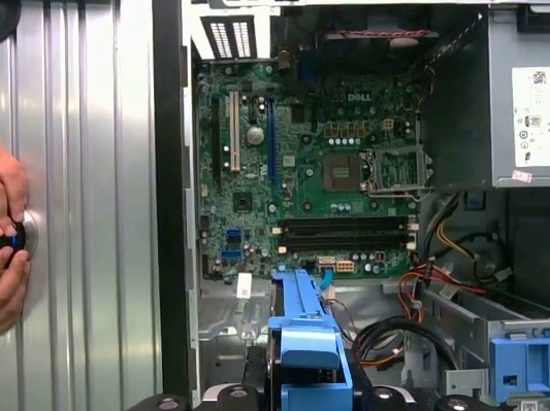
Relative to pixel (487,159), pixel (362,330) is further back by 10.9 centimeters.
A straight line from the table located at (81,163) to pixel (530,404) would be 49.7 centimeters long.
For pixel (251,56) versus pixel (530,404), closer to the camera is pixel (530,404).
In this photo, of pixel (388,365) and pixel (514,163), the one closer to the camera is pixel (514,163).
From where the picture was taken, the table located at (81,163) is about 47.2 centimeters away.
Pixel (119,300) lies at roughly 47.3 centimeters from the camera.
